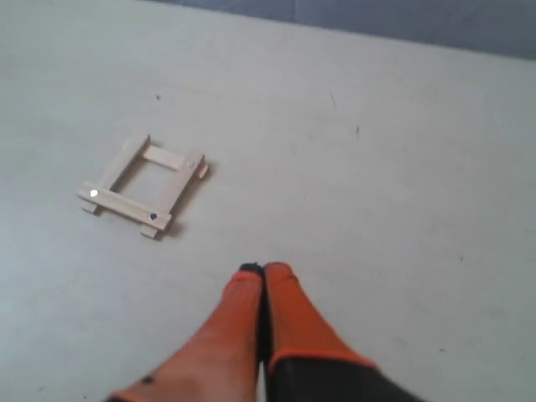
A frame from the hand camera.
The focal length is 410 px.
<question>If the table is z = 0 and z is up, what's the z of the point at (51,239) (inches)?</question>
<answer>about 0.0 in</answer>
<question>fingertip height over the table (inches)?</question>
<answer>about 10.2 in</answer>
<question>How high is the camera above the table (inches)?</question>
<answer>about 14.8 in</answer>
